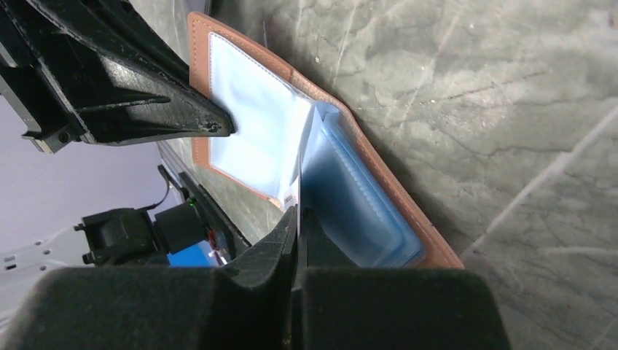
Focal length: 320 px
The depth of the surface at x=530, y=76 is 70 mm.
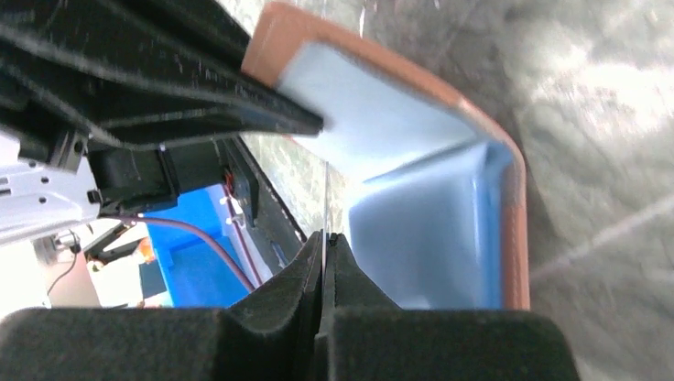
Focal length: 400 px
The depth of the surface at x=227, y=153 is 448 mm.
